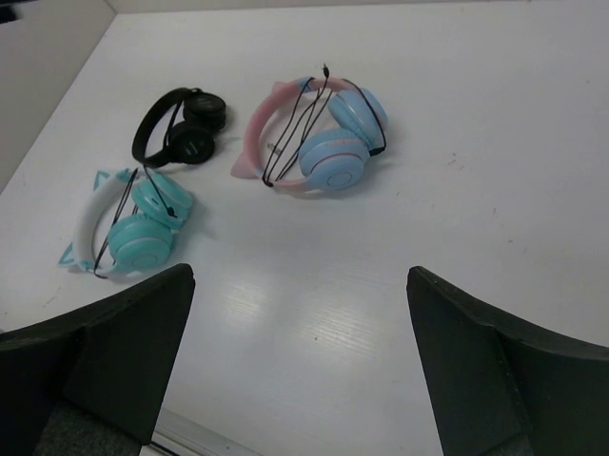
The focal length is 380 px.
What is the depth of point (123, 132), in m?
0.686
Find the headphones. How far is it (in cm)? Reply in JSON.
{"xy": [188, 142], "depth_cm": 56.2}
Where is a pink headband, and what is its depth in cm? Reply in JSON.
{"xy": [248, 165], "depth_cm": 55.5}
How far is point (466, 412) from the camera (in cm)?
9.1
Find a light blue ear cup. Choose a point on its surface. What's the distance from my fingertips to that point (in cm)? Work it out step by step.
Where the fingertips would meet: at (298, 273), depth ≈ 14.9 cm
Light blue ear cup: at (333, 157), depth ≈ 45.1 cm
Ahead = object depth − fingertip depth = 45.1 − 14.9 = 30.2 cm
Right of the fingertips ≈ 3.1 cm
Down from the fingertips ≈ -10.1 cm
Total distance = √(ahead² + right² + down²) = √(30.2² + 3.1² + (-10.1)²) = 32.0 cm
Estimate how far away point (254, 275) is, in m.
0.495
